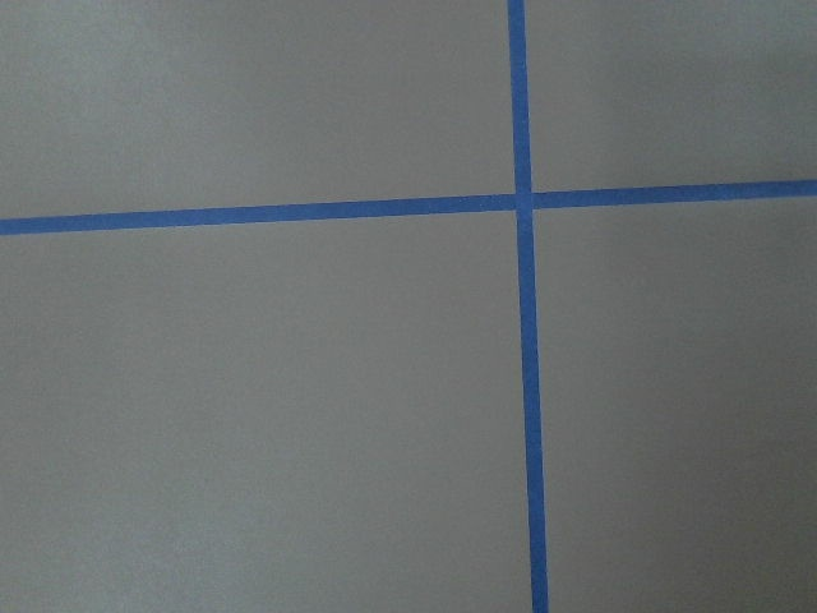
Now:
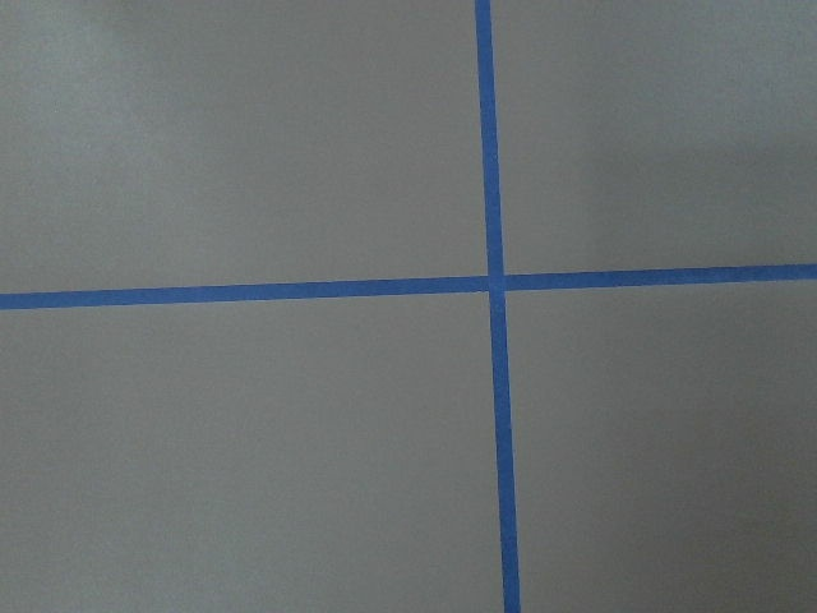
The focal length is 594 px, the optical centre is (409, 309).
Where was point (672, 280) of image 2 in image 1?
[706, 196]
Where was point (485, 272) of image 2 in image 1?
[513, 190]
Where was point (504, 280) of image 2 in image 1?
[532, 198]
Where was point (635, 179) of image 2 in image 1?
[670, 90]
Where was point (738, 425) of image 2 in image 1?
[769, 344]
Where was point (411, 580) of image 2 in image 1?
[438, 497]
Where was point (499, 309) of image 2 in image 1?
[527, 228]
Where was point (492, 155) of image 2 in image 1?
[520, 66]
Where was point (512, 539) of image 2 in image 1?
[538, 457]
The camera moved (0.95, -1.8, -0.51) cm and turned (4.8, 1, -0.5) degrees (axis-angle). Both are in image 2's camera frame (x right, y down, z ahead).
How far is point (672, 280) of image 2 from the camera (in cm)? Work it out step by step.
Match in image 1: (706, 196)
Lens distortion: small
Corrected for the turn = (706, 196) rotated by (-4.8, -1, 0.5) degrees = (690, 250)
Shift in y = 250 - 280 = -30 px
Pixels from centre = 250 - 309 = -59 px
Depth = (focal length * move down - pixels from centre * move ahead) / shift = (594 * (-1.8) - (-59) * (-0.51)) / (-30) = (-1069.2 - 30.09) / (-30) = -1099.29 / (-30) = 36.6 cm
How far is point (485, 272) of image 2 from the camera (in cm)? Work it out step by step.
Match in image 1: (513, 190)
Lens distortion: small
Corrected for the turn = (513, 190) rotated by (-4.8, -1, 0.5) degrees = (502, 242)
Shift in y = 242 - 272 = -30 px
Pixels from centre = 242 - 309 = -67 px
Depth = (focal length * move down - pixels from centre * move ahead) / shift = (594 * (-1.8) - (-67) * (-0.51)) / (-30) = (-1069.2 - 34.17) / (-30) = -1103.37 / (-30) = 36.8 cm
